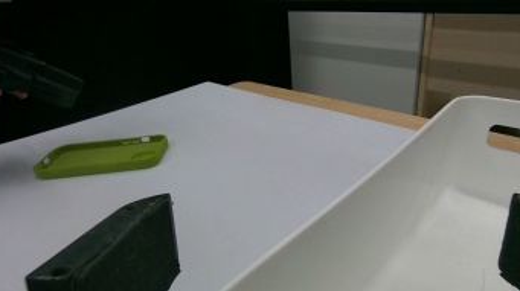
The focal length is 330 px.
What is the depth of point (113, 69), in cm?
106.2
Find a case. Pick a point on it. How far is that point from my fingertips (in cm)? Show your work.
Where the fingertips would meet: at (333, 201), depth ≈ 11.2 cm
Case: at (99, 156), depth ≈ 43.7 cm
Ahead = object depth - fingertip depth = 43.7 - 11.2 = 32.5 cm
Right of the fingertips ≈ -28.4 cm
Down from the fingertips ≈ -4.1 cm
Distance = sqrt(ahead^2 + right^2 + down^2) = sqrt(32.5^2 + (-28.4)^2 + (-4.1)^2) = 43.4 cm
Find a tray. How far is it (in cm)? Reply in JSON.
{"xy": [456, 229], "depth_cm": 27.6}
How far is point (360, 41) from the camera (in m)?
1.575
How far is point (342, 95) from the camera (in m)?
1.773
